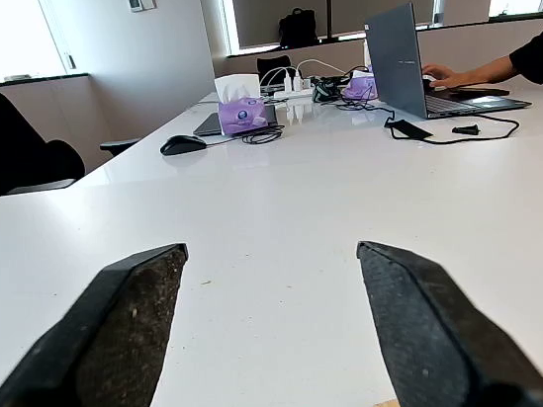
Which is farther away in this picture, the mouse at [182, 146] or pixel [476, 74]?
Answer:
pixel [476, 74]
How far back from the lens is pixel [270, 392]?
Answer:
approx. 17.4cm
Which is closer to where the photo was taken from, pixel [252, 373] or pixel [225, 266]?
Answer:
pixel [252, 373]
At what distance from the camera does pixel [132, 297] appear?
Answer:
approx. 6.4cm
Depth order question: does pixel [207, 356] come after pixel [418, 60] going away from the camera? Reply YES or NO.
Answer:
NO
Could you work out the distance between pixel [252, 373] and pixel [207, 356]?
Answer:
approx. 3.6cm
